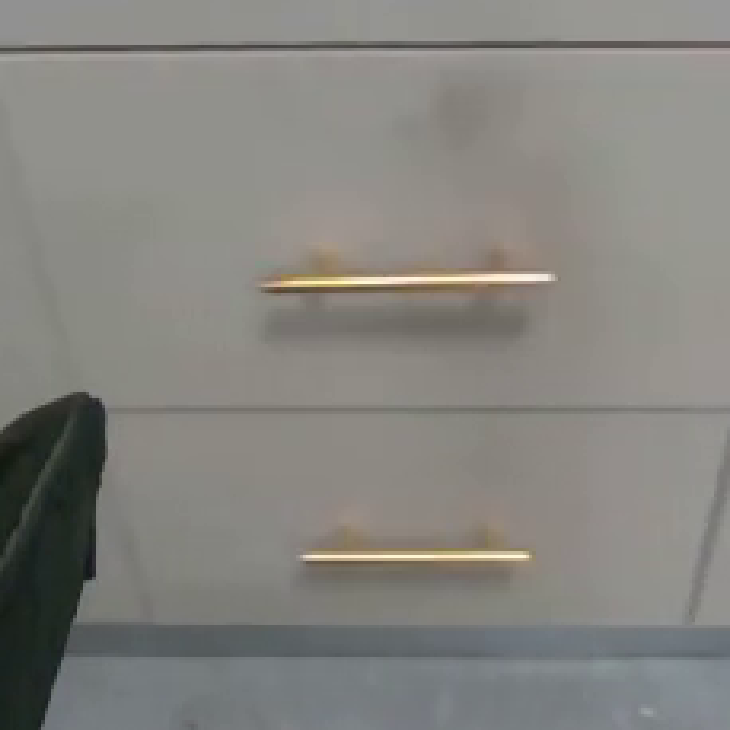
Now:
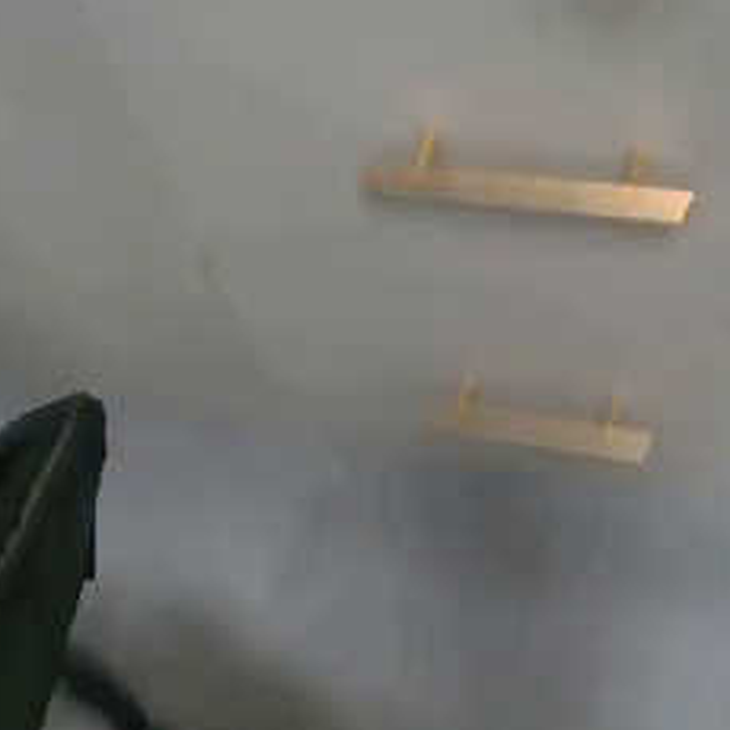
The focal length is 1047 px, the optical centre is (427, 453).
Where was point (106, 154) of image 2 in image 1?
[11, 309]
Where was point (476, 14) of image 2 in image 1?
[363, 129]
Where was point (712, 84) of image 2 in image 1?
[550, 174]
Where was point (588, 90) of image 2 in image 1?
[453, 191]
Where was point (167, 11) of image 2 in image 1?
[94, 150]
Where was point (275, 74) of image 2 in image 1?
[186, 205]
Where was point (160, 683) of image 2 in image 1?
out of view
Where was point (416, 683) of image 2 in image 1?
out of view
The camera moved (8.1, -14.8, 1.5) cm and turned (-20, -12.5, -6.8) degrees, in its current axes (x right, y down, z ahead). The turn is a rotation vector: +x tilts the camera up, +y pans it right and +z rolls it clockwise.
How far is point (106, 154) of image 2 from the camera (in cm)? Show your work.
Match in image 1: (11, 309)
Lens distortion: small
Corrected for the turn = (11, 309) rotated by (20, 12.5, 6.8) degrees = (269, -118)
Disparity in y = -118 − 154 = -272 px
Pixels from centre = -118 − 453 = -571 px
Depth = (focal length × move down − pixels from centre × move ahead) / disparity = (1047 × (-14.8) − (-571) × 1.5) / (-272) = (-15495.6 − (-856.5)) / (-272) = -14639.1 / (-272) = 53.8 cm
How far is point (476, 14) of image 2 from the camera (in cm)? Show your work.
Match in image 1: (363, 129)
Lens distortion: small
Corrected for the turn = (363, 129) rotated by (20, 12.5, 6.8) degrees = (678, -344)
Disparity in y = -344 − 14 = -358 px
Pixels from centre = -344 − 453 = -797 px
Depth = (focal length × move down − pixels from centre × move ahead) / disparity = (1047 × (-14.8) − (-797) × 1.5) / (-358) = (-15495.6 − (-1195.5)) / (-358) = -14300.1 / (-358) = 39.9 cm
